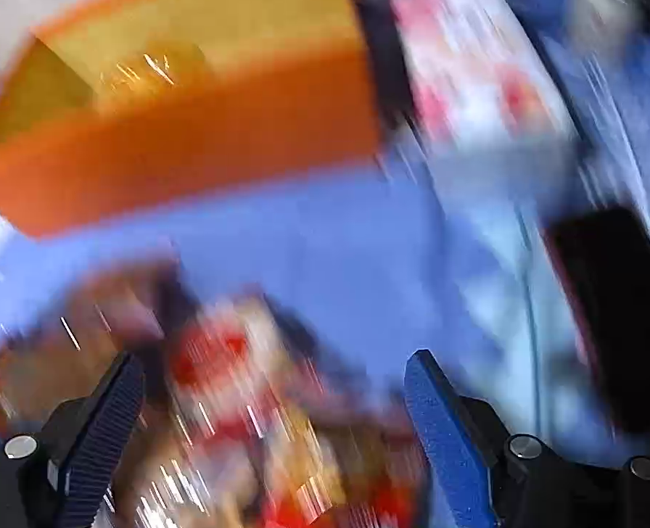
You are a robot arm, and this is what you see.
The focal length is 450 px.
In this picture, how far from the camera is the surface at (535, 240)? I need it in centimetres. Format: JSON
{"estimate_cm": 27.3}
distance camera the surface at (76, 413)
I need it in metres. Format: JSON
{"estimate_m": 0.079}
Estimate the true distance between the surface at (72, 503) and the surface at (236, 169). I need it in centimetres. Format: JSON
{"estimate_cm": 27.8}
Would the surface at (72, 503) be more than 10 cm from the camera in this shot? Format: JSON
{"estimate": false}
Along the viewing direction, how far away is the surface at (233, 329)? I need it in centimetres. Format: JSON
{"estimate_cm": 26.8}
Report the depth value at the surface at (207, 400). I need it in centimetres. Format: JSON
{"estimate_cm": 23.4}
